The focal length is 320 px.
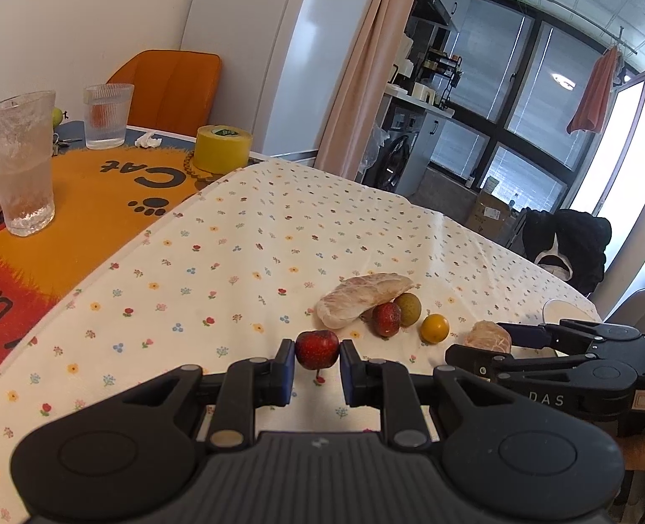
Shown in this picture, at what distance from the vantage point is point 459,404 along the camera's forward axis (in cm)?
7.0

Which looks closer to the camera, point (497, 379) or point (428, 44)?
point (497, 379)

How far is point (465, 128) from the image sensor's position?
7.922 ft

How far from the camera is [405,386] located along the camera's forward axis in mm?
86

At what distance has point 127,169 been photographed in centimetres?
34.3

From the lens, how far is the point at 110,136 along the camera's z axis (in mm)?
382

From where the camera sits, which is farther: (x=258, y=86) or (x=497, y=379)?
(x=258, y=86)

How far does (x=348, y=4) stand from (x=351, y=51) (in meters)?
0.198

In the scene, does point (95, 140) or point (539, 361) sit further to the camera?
point (95, 140)

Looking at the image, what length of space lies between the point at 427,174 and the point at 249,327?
2.781m

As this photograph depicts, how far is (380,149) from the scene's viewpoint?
156.8 centimetres

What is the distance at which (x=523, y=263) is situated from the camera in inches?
18.82

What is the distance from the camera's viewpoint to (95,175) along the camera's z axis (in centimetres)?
31.1

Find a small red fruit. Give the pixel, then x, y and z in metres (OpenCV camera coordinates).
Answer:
(317,347), at (-0.002, 0.041, 0.145)

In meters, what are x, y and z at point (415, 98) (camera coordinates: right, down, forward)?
(0.544, -0.961, 1.598)

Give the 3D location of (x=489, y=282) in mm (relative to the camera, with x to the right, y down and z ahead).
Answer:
(218, 25, 368)

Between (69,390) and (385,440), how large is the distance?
0.169m

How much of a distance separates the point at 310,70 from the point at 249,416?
1012mm
